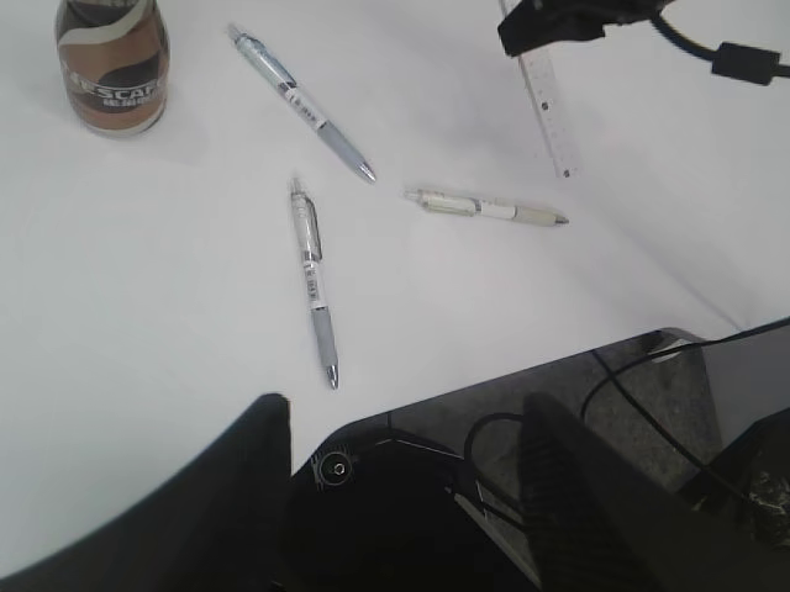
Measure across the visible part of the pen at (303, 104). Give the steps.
Physical size ≈ 15.0 cm
Endpoints: (230, 25), (374, 180)
Size in pixels = √((374 − 230)² + (180 − 25)²) = 212 px
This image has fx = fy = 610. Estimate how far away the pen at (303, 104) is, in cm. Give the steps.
Distance = focal length × physical size / size in pixels = 610 × 15.0 / 212 = 43.2 cm
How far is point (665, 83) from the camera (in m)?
0.604
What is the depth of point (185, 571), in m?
0.065
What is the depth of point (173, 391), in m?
0.371
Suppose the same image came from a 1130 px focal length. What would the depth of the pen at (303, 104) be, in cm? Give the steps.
Distance = focal length × physical size / size in pixels = 1130 × 15.0 / 212 = 80.0 cm
